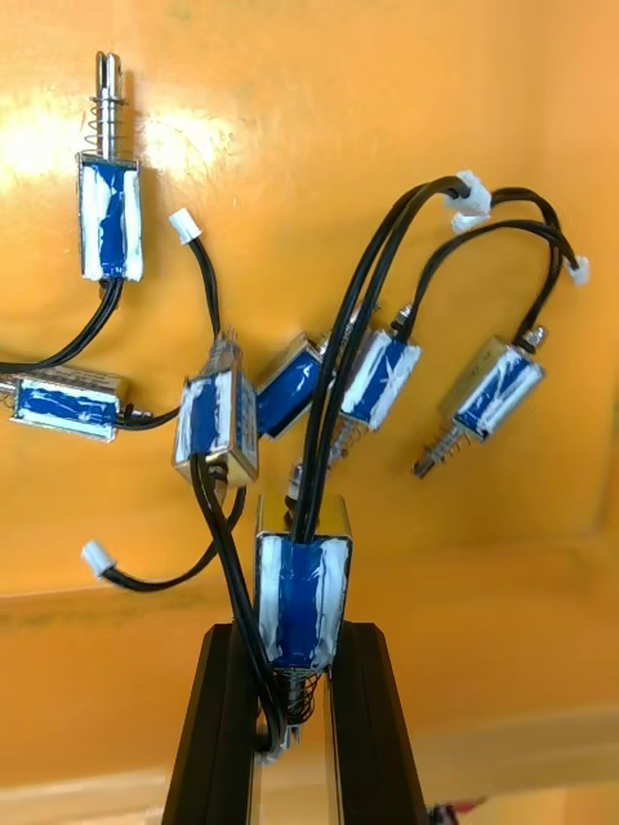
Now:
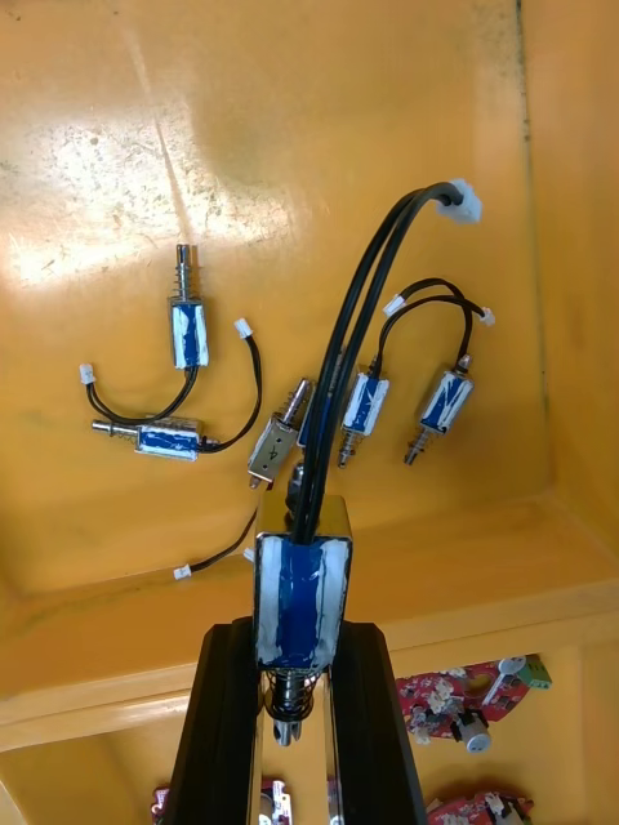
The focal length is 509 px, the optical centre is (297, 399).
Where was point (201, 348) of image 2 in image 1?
[131, 249]
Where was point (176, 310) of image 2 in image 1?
[89, 171]
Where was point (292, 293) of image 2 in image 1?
[291, 187]
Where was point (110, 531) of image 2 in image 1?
out of view
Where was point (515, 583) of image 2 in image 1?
[573, 678]
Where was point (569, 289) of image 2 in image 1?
out of view
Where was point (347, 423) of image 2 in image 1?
[346, 407]
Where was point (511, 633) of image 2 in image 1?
[560, 756]
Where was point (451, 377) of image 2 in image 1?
[514, 356]
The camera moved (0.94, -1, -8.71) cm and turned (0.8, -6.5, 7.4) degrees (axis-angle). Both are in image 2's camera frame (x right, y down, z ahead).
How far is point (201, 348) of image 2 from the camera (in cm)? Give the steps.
Match in image 1: (131, 249)
Lens distortion: small
Without the rotation = (131, 249) rotated by (-0.8, 6.5, -7.4) degrees = (177, 279)
Parallax in y = 279 - 348 = -69 px
Pixels from centre = 279 - 399 = -120 px
Depth = (focal length · move down - pixels from centre · move ahead) / parallax = (509 · (-1) - (-120) · (-8.71)) / (-69) = (-509 - 1045.2) / (-69) = -1554.2 / (-69) = 22.5 cm
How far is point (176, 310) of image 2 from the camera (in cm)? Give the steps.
Match in image 1: (89, 171)
Lens distortion: small
Without the rotation = (89, 171) rotated by (-0.8, 6.5, -7.4) degrees = (129, 212)
Parallax in y = 212 - 310 = -98 px
Pixels from centre = 212 - 399 = -187 px
Depth = (focal length · move down - pixels from centre · move ahead) / parallax = (509 · (-1) - (-187) · (-8.71)) / (-98) = (-509 - 1628.77) / (-98) = -2137.77 / (-98) = 21.8 cm
